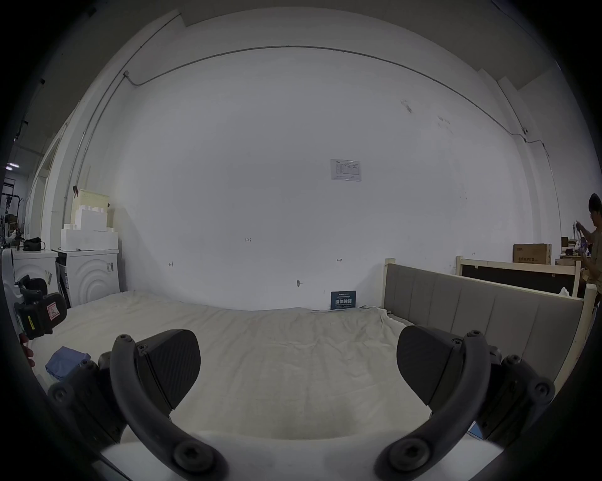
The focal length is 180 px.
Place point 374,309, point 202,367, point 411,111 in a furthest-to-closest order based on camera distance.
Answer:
point 411,111
point 374,309
point 202,367

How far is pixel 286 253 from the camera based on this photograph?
1166 mm

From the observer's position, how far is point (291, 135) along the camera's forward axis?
117.9cm

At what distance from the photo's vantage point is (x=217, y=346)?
600 mm

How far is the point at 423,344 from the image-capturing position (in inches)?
2.37

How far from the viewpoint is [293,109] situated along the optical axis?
1182 mm

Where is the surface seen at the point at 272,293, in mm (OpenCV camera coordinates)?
(-194, 353, 1151)

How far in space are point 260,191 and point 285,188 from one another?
17.5 centimetres

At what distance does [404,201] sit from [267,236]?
1055 mm

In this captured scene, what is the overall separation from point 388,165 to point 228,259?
4.499 feet

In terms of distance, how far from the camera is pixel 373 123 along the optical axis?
1200 mm

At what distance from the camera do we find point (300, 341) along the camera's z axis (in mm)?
702

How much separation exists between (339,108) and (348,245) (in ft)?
3.714

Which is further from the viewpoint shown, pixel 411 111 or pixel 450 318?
pixel 411 111

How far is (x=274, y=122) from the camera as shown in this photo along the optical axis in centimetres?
117.7

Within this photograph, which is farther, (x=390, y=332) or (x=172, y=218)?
(x=172, y=218)

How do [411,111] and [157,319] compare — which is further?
[411,111]

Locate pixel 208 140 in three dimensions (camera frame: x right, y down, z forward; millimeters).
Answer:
(-741, -806, 1155)

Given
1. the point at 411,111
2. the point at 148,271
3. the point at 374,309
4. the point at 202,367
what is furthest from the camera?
the point at 411,111

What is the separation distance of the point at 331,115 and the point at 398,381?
1.654m

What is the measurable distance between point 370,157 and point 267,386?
4.834ft

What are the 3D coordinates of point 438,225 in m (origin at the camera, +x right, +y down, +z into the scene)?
(1.149, -0.132, 1.208)

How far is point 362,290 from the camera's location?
1177mm
